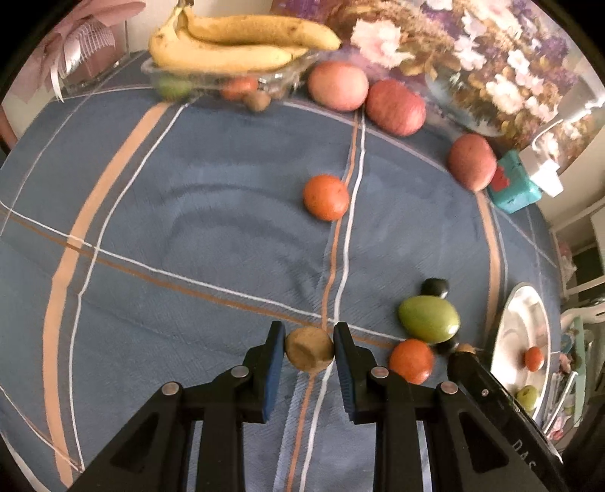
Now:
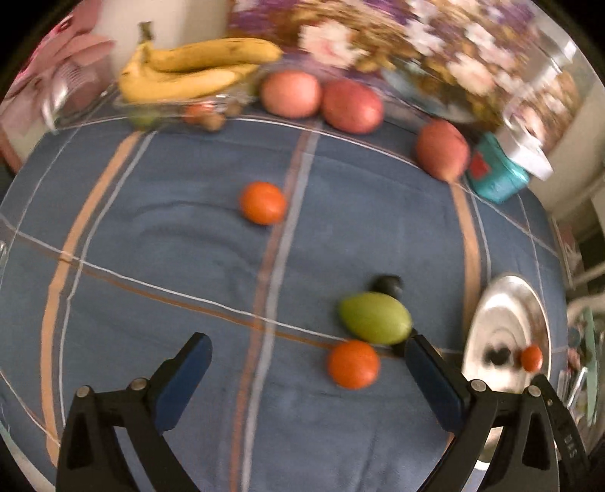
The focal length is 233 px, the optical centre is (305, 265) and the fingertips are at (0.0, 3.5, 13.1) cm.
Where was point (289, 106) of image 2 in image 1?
[340, 98]
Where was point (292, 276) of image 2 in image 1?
[355, 276]
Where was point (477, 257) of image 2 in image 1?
[498, 265]
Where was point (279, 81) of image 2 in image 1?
[331, 71]
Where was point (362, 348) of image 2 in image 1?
[420, 347]
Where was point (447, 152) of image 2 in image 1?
[481, 166]
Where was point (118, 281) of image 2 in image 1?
[149, 274]
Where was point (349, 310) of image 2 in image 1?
[408, 312]
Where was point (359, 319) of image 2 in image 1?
[417, 320]
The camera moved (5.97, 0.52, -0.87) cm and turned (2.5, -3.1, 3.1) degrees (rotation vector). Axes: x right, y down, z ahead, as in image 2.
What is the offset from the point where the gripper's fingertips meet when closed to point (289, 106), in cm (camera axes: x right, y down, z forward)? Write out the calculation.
Match in image 1: (340, 98)
Lens distortion: too large to triangulate
Depth: about 23.3 cm
Right of the camera: about -2.0 cm
Down from the camera: about -19.1 cm
Offset = (right, down, depth) - fingertips = (-2.0, -19.1, 23.3) - (0.0, 3.5, 13.1) = (-2.0, -22.6, 10.2) cm
Between the fingers? no
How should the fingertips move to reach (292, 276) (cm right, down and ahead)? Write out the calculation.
Match in image 1: (355, 276)
Lens distortion: small
With the camera's turn undone = (355, 276) rotated by (-2.5, 3.1, -3.1) degrees = (369, 283)
Disparity in x = 369 - 292 = 77 px
Pixels from centre = 369 - 305 = 64 px
Depth = (focal length * move right - pixels from centre * move ahead) / disparity = (233 * 5.97 - 64 * (-0.87)) / 77 = (1391.01 - (-55.68)) / 77 = 1446.69 / 77 = 18.8 cm
Right of the camera = (x - centre x) * depth / focal length = (292 - 305) * 18.8 / 233 = -1.0 cm
Down from the camera = (y - centre y) * depth / focal length = (276 - 265) * 18.8 / 233 = 0.9 cm
Offset = (right, down, depth) - fingertips = (-1.0, 0.9, 18.8) - (0.0, 3.5, 13.1) = (-1.0, -2.6, 5.7) cm
Between the fingers? no
